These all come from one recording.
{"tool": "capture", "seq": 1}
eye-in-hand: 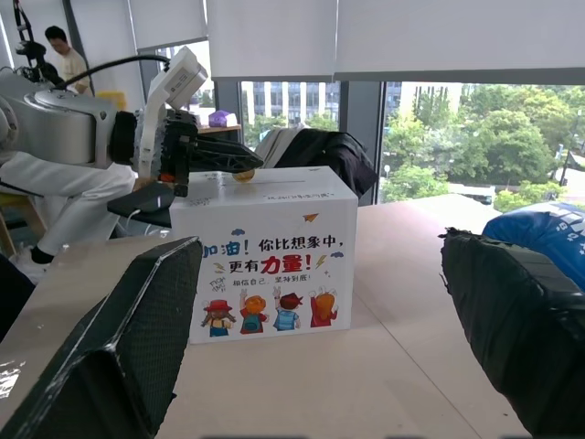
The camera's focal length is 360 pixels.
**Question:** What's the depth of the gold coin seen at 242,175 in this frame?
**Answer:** 35.9 centimeters

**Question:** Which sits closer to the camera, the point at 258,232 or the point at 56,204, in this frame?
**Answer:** The point at 258,232

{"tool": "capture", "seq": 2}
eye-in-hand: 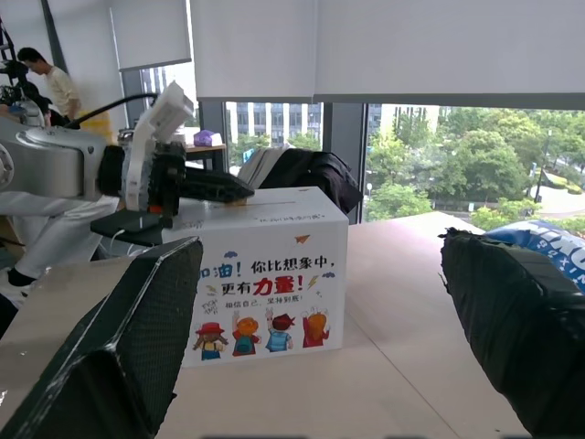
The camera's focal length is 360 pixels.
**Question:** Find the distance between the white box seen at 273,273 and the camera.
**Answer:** 32.4 centimeters

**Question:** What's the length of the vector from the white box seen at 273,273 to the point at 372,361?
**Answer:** 13.3 centimeters

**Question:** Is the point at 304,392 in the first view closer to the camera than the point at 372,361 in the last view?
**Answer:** Yes

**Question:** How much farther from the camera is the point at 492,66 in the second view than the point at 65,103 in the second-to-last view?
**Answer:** 25.7 centimeters

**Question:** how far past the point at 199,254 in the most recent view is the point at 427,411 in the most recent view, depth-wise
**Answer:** 19.8 centimeters

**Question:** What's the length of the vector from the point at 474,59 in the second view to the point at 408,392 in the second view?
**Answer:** 51.6 centimeters

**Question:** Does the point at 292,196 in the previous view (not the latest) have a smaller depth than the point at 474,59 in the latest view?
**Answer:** Yes

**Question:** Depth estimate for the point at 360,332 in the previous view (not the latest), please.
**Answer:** 36.0 centimeters

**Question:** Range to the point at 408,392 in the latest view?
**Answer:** 31.8 centimeters

